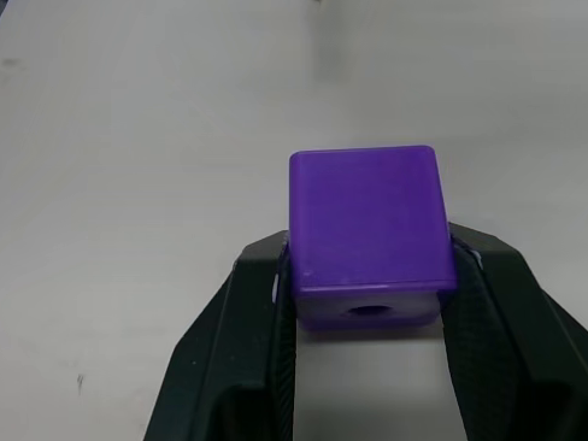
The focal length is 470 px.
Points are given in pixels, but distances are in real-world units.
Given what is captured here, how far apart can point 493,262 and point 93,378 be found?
0.276 feet

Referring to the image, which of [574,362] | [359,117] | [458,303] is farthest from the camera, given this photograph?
[359,117]

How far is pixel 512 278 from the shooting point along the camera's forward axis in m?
0.070

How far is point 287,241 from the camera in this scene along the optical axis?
0.090 metres

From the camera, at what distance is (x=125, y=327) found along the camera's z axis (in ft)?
0.350

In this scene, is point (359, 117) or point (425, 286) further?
point (359, 117)

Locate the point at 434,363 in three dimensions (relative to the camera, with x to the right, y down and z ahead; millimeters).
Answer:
(28, 29, 94)

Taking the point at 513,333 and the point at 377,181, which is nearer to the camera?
the point at 513,333

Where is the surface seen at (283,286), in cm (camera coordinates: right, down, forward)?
(-0.2, 1.0, 7.5)

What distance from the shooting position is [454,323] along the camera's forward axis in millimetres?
82

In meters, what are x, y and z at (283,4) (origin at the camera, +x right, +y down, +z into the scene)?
(-0.003, -0.071, 0.152)

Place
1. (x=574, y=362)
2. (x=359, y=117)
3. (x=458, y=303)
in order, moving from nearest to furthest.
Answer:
(x=574, y=362), (x=458, y=303), (x=359, y=117)

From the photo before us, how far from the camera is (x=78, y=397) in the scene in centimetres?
10.1

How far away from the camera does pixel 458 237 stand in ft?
0.272

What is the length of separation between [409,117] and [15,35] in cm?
13.0

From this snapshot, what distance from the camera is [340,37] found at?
14.4 cm

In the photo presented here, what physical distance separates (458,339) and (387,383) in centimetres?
2.0

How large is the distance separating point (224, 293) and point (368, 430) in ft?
0.131

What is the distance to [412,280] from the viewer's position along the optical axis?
0.078m

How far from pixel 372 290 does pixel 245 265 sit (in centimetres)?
2.1

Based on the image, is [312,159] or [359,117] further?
[359,117]

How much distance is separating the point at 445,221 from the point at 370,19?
9.0 cm

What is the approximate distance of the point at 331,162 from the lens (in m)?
0.090
